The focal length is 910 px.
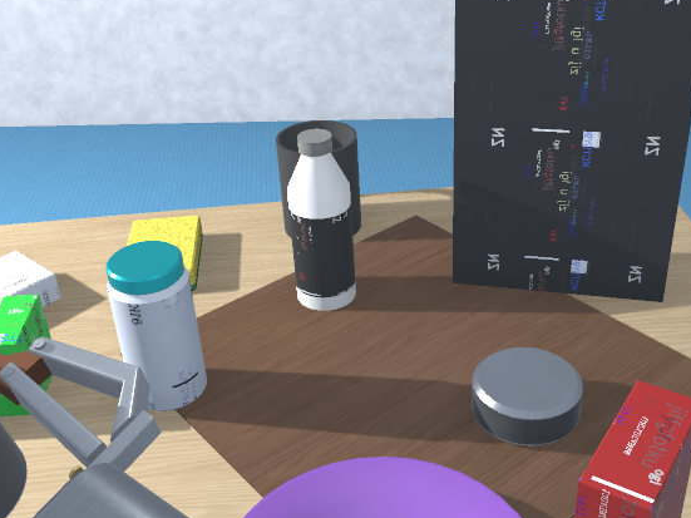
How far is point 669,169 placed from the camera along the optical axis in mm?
771

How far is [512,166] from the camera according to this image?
80.5 centimetres

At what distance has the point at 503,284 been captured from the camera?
873mm

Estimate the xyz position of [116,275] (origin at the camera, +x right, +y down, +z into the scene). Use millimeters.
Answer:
(-172, 12, 686)

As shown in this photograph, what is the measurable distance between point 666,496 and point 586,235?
1.295 ft

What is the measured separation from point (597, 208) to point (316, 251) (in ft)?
0.833

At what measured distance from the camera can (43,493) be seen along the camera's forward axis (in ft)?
2.250

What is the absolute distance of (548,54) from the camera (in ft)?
2.439

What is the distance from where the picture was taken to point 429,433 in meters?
0.713

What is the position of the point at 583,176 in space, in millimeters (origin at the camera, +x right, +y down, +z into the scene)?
(208, -72, 793)

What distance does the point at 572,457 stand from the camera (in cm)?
68.3

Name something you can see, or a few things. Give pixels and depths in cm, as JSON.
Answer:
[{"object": "jar", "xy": [157, 321], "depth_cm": 69.8}, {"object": "box", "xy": [573, 109], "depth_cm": 76.3}]

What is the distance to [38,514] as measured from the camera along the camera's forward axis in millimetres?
286
